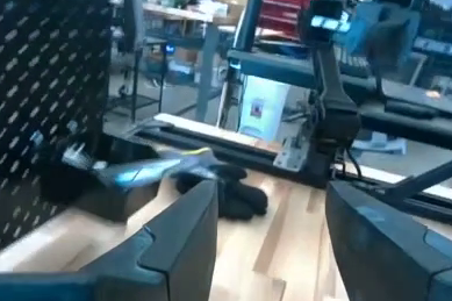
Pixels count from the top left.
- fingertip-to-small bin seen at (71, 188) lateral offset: Left: 17.6 centimetres.
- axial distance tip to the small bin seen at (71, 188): 23.1 centimetres.
